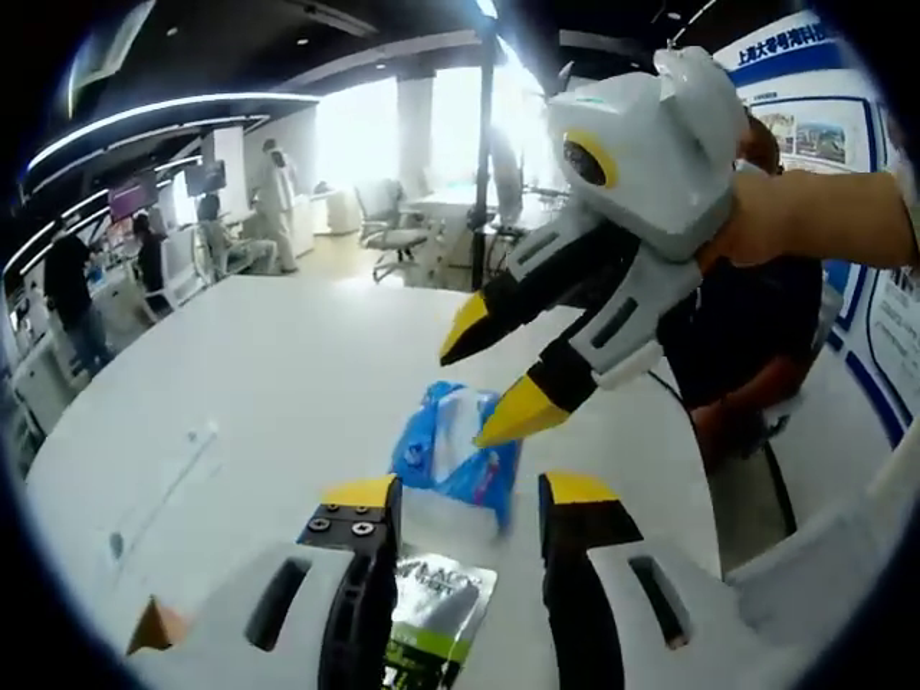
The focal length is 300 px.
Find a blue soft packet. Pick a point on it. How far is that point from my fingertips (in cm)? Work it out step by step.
Where the fingertips would meet: pixel (465, 458), depth ~ 12.4 cm
Blue soft packet: pixel (436, 456), depth ~ 21.6 cm
Ahead = object depth - fingertip depth = 21.6 - 12.4 = 9.2 cm
Right of the fingertips ~ -2.4 cm
Down from the fingertips ~ 3.6 cm
Straight-line distance = sqrt(ahead**2 + right**2 + down**2) = sqrt(9.2**2 + (-2.4)**2 + 3.6**2) = 10.2 cm
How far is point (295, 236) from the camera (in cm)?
308.7
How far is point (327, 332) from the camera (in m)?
0.464
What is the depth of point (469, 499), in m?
0.200
